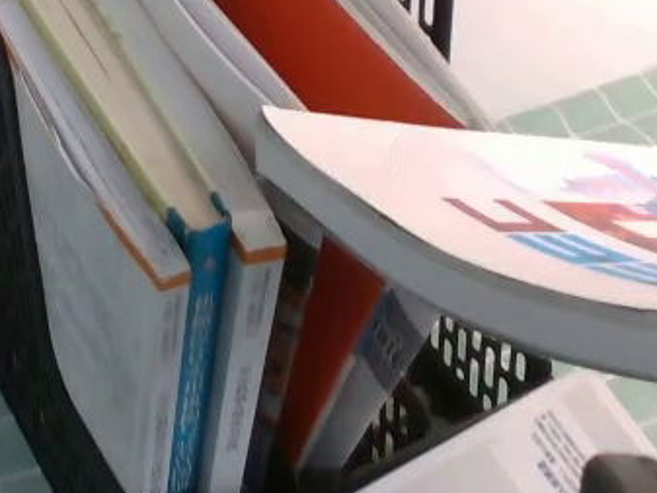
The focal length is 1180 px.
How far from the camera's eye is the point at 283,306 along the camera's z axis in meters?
0.511

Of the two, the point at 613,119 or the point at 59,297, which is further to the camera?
the point at 613,119

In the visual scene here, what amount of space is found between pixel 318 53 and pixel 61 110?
5.00 inches

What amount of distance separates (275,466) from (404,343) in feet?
0.325

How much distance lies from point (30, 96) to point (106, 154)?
5.1 centimetres

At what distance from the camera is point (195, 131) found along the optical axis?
1.556 feet

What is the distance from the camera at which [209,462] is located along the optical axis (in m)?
0.548

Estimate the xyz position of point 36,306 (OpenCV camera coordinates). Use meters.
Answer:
(-0.149, 0.031, 0.595)

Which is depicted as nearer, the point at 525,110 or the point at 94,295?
the point at 94,295

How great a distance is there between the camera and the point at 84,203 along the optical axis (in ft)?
1.525

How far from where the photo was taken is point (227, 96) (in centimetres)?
48.6

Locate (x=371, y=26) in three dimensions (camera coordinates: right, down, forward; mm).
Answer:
(19, -98, 533)

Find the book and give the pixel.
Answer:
(607, 228)

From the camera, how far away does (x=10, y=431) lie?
69.2 centimetres

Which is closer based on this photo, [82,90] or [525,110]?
[82,90]

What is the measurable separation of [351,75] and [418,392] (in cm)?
28.0

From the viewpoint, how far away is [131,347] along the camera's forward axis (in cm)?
47.6

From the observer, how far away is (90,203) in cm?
45.7
